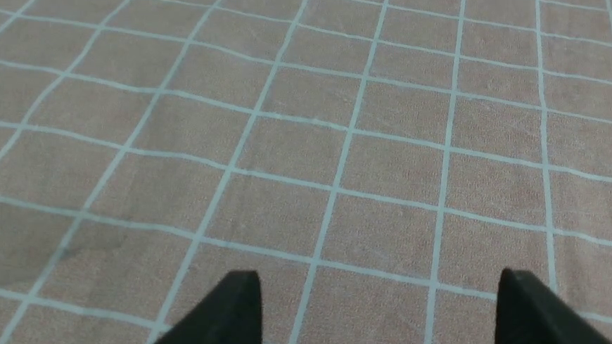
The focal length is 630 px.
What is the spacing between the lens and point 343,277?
0.24 m

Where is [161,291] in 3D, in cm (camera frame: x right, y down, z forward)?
(-5.2, 4.3, 23.8)

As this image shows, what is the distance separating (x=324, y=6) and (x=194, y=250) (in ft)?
0.61

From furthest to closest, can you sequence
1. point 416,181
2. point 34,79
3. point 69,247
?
point 34,79, point 416,181, point 69,247

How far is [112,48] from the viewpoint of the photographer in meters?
0.33

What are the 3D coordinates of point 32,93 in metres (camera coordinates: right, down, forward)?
(-0.126, -0.036, 0.306)

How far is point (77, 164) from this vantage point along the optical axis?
277 mm

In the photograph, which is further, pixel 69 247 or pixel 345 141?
pixel 345 141

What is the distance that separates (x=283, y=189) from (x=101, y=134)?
3.38 inches

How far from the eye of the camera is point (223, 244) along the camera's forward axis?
0.25 m

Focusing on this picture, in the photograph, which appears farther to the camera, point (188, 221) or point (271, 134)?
point (271, 134)

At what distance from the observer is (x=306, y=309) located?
0.771 ft

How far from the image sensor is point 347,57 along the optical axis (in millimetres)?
341

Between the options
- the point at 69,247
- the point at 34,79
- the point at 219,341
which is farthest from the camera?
the point at 34,79

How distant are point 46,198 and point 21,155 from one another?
2.8 cm

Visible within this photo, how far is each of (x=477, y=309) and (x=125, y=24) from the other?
0.768 ft

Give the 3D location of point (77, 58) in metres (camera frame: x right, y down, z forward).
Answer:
(-0.113, -0.057, 0.326)

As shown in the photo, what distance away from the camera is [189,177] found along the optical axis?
0.28m

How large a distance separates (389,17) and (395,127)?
9.7cm

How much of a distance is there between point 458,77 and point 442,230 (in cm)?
10.7

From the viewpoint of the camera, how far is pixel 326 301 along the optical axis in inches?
9.36

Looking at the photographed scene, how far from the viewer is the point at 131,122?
297 mm
